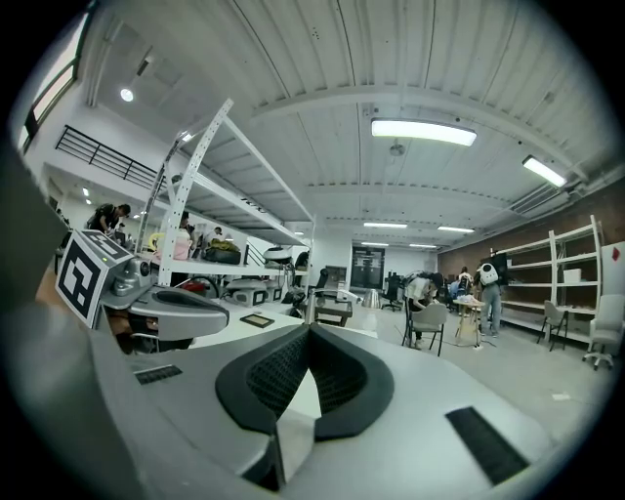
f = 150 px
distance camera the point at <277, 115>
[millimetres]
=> Roughly 1280 mm from the viewpoint.
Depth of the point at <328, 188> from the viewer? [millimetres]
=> That's 2962 mm.
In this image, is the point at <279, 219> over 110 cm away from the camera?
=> Yes.
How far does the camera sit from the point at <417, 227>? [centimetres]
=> Depth: 408.6 cm.
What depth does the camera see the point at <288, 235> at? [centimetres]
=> I'd estimate 162.3 cm.
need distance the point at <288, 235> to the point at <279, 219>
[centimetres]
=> Somewhere around 90.7 cm.
